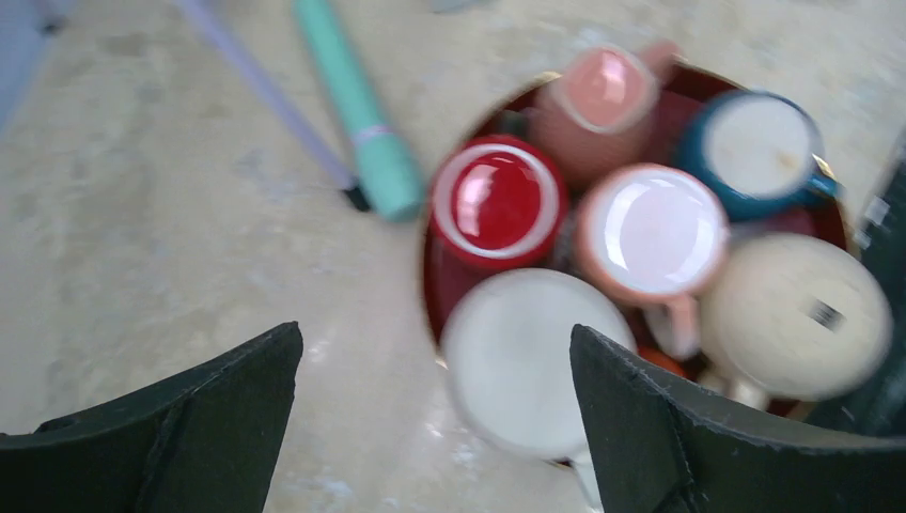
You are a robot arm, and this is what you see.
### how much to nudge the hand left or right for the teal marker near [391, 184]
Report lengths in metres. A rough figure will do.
Compared with the fingertips, the teal marker near [391, 184] sits off to the side by 0.04 m left.

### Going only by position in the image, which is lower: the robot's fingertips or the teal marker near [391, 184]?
In the image, the robot's fingertips appear lower than the teal marker near [391, 184].

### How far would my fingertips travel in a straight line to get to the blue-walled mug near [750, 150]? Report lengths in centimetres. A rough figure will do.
The gap from the gripper tips to the blue-walled mug near [750, 150] is around 25 cm.

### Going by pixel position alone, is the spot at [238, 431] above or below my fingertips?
The spot at [238, 431] appears below the fingertips in the picture.

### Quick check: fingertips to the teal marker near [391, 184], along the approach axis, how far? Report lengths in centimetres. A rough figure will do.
The approach depth from the fingertips to the teal marker near [391, 184] is about 18 cm.

